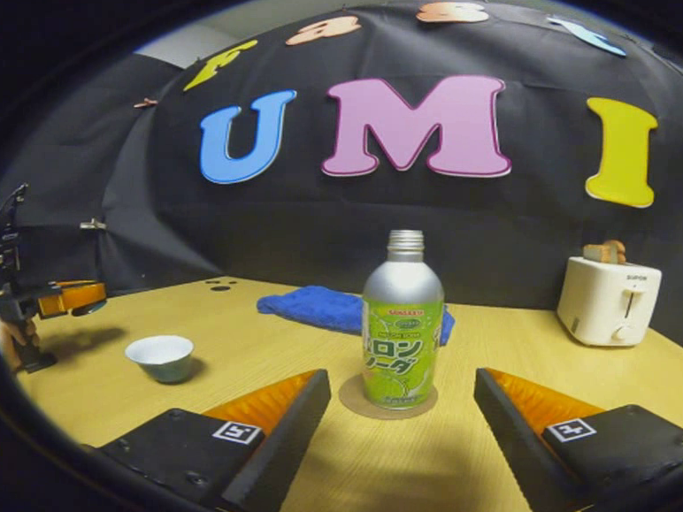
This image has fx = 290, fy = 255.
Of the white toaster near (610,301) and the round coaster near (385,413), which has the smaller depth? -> round coaster
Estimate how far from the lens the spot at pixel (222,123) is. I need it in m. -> 0.643
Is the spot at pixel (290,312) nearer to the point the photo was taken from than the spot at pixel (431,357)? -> Nope.
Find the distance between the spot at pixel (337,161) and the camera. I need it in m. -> 0.575
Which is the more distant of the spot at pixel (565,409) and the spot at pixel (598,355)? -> spot at pixel (598,355)
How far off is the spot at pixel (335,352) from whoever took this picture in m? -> 0.374
